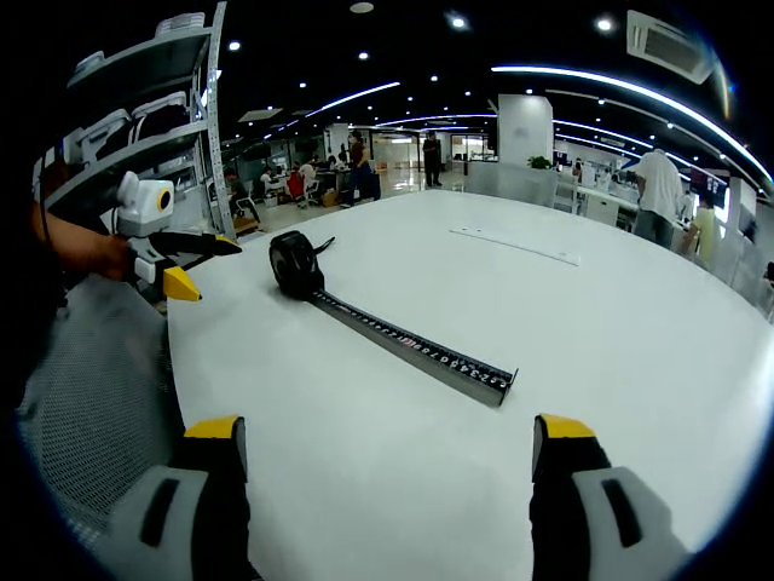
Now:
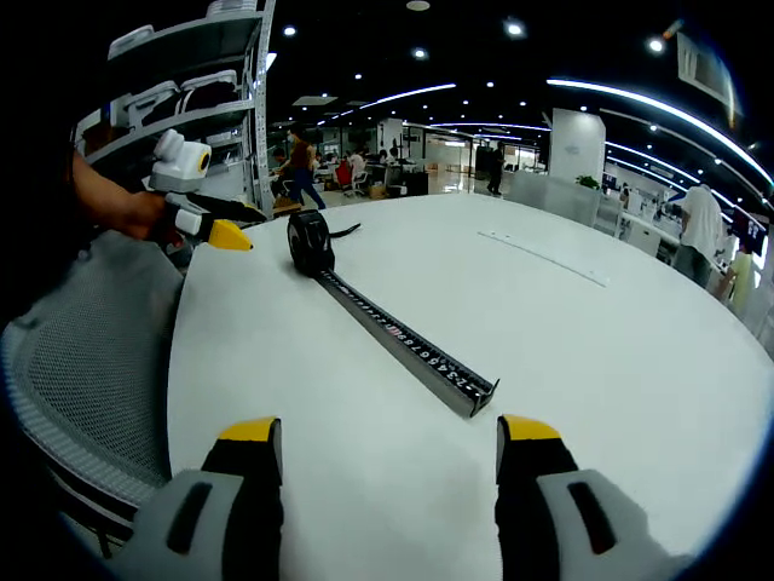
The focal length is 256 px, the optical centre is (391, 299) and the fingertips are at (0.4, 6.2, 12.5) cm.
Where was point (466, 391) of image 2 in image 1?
[491, 385]
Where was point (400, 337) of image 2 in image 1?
[416, 347]
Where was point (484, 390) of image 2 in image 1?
[506, 380]
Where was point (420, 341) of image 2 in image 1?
[436, 348]
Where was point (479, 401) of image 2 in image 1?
[506, 391]
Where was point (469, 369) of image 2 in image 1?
[488, 365]
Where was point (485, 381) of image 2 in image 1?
[505, 372]
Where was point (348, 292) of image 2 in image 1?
[349, 310]
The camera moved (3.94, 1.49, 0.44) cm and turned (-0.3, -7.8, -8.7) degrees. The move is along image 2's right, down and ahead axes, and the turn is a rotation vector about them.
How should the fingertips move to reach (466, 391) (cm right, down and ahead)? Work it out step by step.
In image 1: (491, 385)
Lens distortion: too large to triangulate
Depth ≈ 17.1 cm
Right of the camera ≈ 5.4 cm
Down from the camera ≈ 6.7 cm
Offset = (right, down, depth) − fingertips = (5.4, 6.7, 17.1) − (0.4, 6.2, 12.5) = (5.0, 0.5, 4.6) cm
Between the fingers? no
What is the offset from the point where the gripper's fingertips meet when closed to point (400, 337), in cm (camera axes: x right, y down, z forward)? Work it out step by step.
In image 1: (416, 347)
Lens distortion: small
With the camera's turn undone = (416, 347) rotated by (0.3, 7.8, 8.7) degrees = (444, 353)
Parallax in x = 444 − 400 = 44 px
Pixels from centre = 444 − 391 = 53 px
Depth = (focal length × move right − pixels from centre × move ahead) ÷ parallax = (256 × 3.94 − 53 × 0.44) ÷ 44 = (1008.64 − 23.32) ÷ 44 = 985.32 ÷ 44 = 22.4 cm
Right of the camera = (x − centre x) × depth ÷ focal length = (400 − 391) × 22.4 ÷ 256 = 0.8 cm
Down from the camera = (y − centre y) × depth ÷ focal length = (337 − 299) × 22.4 ÷ 256 = 3.3 cm
Offset = (right, down, depth) − fingertips = (0.8, 3.3, 22.4) − (0.4, 6.2, 12.5) = (0.4, -2.9, 9.9) cm
Between the fingers? no
